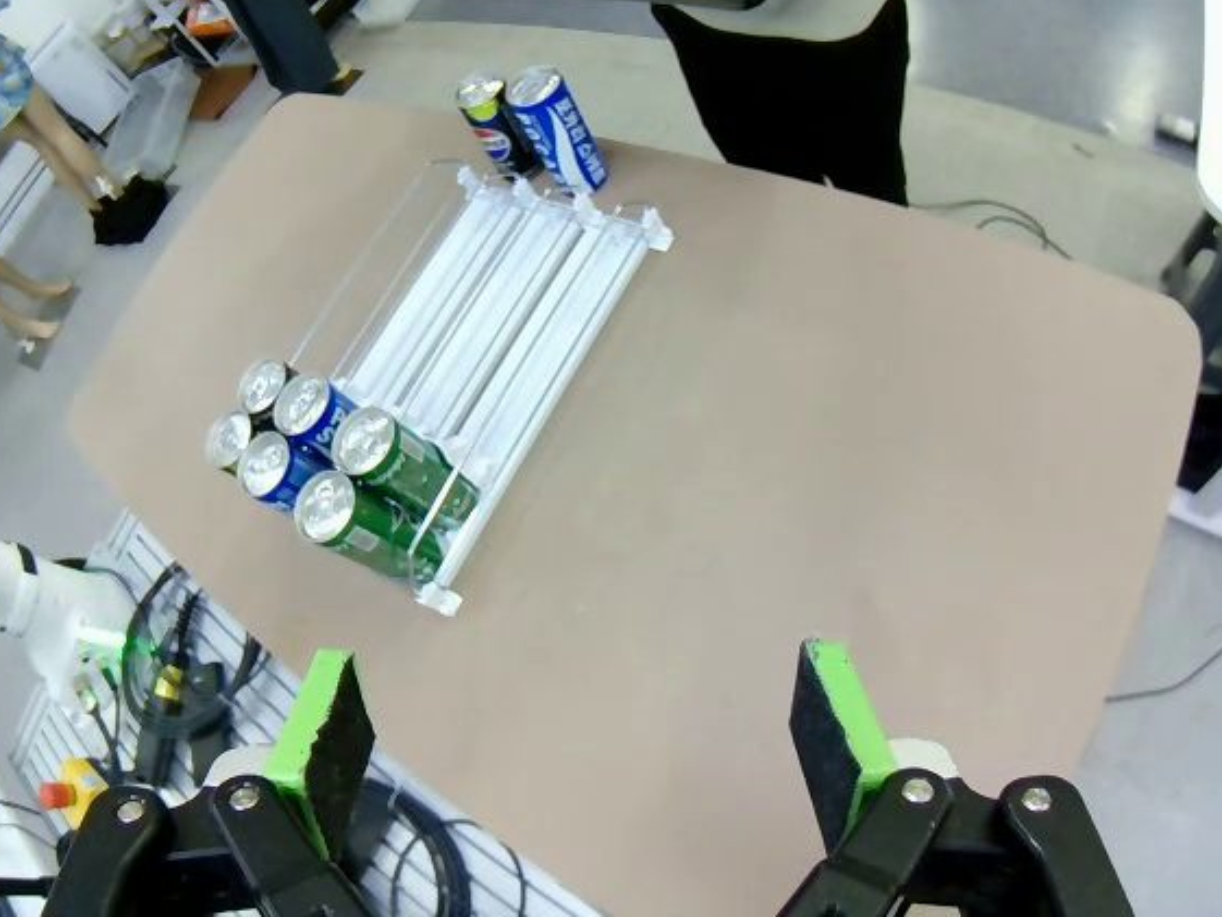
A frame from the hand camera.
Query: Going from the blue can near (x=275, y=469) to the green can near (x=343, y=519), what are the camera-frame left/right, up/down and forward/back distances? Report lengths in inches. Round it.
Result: Right: 3 inches, then down: 1 inch, then back: 2 inches.
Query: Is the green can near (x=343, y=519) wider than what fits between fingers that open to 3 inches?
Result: No.
